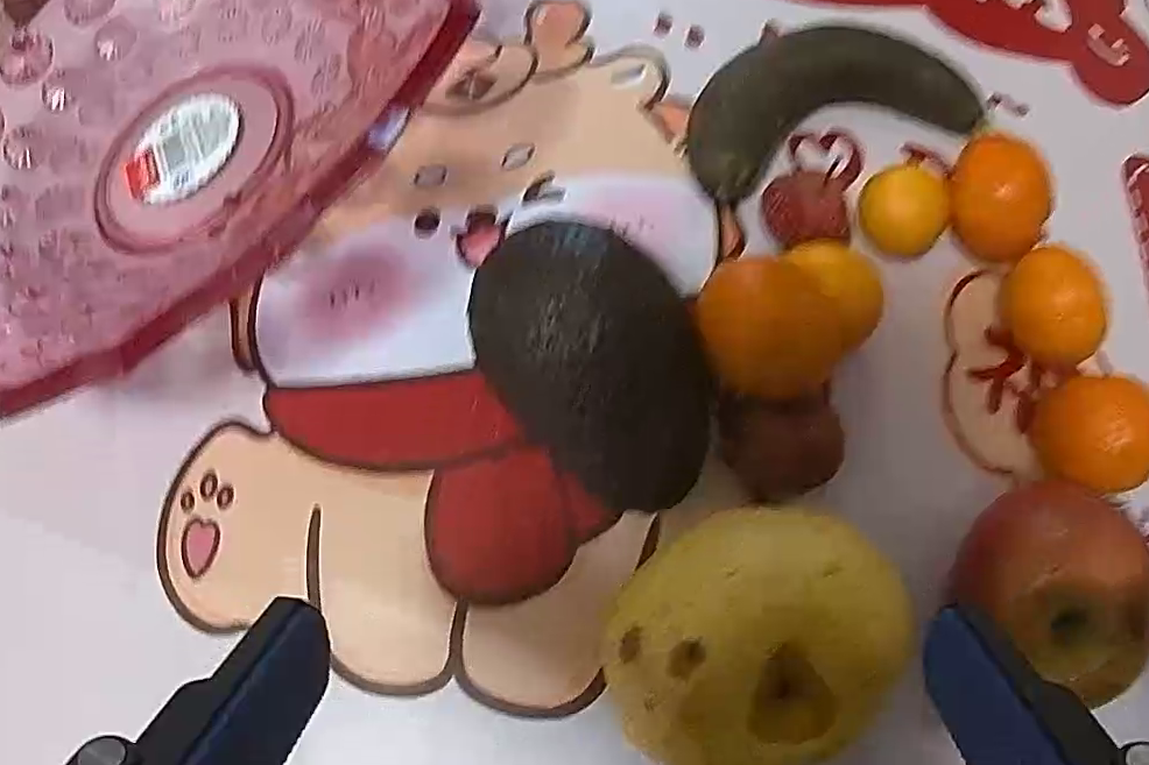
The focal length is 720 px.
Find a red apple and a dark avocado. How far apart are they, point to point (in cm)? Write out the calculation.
Red apple: pixel (1052, 562), depth ≈ 15.0 cm
Dark avocado: pixel (586, 342), depth ≈ 17.1 cm
Offset in the image plane ≈ 12.6 cm
Depth offset = 17.1 - 15.0 = 2.1 cm
Distance = √(offset in the image plane² + depth offset²) = √(12.6² + 2.1²) = 12.8 cm
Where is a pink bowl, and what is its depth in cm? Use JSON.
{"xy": [153, 117], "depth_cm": 25.1}
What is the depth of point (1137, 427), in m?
0.178
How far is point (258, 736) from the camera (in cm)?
8.3
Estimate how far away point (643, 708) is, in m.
0.145
